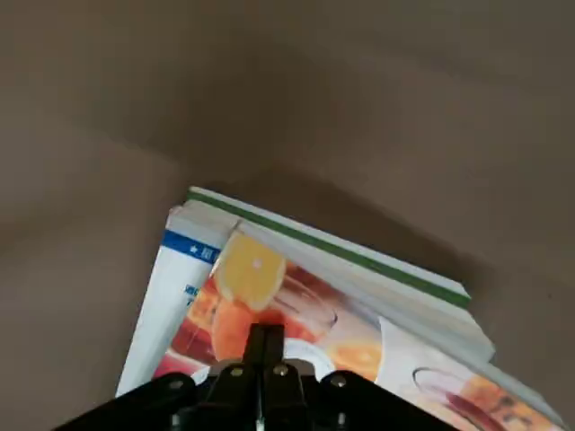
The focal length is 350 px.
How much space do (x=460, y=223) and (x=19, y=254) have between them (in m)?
0.281

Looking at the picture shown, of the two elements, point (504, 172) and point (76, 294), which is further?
point (76, 294)

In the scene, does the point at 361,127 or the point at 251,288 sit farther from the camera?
the point at 361,127

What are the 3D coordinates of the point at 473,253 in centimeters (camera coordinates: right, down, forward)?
(10.7, 2.1, 20.2)

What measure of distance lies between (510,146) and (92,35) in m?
0.238

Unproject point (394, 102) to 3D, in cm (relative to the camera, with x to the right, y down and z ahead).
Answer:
(5.7, -6.1, 18.6)

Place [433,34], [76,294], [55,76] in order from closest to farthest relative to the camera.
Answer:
[433,34] → [55,76] → [76,294]

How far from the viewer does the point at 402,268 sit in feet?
0.653

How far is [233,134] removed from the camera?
7.80 inches

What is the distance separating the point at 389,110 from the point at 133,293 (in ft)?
0.639

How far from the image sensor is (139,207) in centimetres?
21.4

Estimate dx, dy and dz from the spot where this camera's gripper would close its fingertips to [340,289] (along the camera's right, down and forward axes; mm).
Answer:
(31, -23, -5)

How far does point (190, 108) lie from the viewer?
197mm

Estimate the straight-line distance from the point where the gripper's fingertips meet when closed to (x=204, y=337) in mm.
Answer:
32

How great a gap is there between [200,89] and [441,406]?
0.648 feet

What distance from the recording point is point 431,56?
0.179 meters

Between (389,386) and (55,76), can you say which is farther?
(55,76)

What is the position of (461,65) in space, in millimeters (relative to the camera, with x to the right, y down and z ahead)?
(89, -79, 179)

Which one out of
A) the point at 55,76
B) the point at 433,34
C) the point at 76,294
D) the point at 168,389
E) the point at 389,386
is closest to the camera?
the point at 168,389

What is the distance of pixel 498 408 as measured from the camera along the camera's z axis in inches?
5.70

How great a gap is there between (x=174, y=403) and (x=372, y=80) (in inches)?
6.73

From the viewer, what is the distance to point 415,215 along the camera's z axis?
199mm

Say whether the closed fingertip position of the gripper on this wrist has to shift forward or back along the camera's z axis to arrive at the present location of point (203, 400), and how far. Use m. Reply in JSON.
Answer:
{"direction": "back", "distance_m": 0.059}

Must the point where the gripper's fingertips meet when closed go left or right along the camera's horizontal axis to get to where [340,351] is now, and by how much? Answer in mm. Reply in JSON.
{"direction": "right", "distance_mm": 32}

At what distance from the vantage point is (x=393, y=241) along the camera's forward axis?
0.671 feet

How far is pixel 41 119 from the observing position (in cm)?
20.7

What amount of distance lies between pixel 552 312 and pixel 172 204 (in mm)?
237
